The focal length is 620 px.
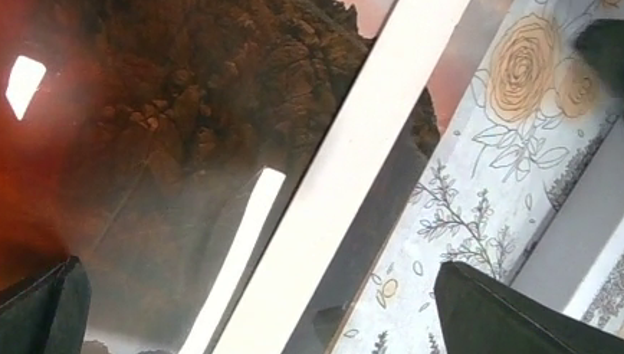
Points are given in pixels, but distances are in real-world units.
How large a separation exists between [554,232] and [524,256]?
0.071 feet

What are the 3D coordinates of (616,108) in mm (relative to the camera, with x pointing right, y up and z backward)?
(132, 30, -279)

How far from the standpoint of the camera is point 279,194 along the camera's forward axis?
0.588 ft

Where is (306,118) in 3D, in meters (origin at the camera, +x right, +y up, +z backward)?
(-0.002, 0.016, -0.176)

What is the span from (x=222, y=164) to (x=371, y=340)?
104 mm

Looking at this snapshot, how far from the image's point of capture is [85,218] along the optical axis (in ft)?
0.480

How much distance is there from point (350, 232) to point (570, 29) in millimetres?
119

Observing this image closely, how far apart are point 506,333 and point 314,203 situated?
0.089 m

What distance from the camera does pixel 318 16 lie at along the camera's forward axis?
0.167 metres

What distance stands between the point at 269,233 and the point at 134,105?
58 mm

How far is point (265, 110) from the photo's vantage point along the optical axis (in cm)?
16.7

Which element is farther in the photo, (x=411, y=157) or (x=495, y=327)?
(x=411, y=157)

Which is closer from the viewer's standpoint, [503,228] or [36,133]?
[36,133]

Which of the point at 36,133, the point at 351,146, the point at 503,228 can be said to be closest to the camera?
the point at 36,133

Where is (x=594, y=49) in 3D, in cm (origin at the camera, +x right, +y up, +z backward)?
(9.6, 4.3, -21.9)

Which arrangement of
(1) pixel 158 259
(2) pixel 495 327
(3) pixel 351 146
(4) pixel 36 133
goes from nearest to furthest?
(2) pixel 495 327 → (4) pixel 36 133 → (1) pixel 158 259 → (3) pixel 351 146

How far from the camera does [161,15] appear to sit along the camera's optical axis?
14.2cm

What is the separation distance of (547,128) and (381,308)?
99 millimetres

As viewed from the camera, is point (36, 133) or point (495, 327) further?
point (36, 133)

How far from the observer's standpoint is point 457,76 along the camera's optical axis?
208 millimetres

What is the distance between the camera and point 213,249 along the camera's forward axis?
17.2cm

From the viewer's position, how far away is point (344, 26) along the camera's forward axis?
0.174 meters

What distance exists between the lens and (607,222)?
271 millimetres
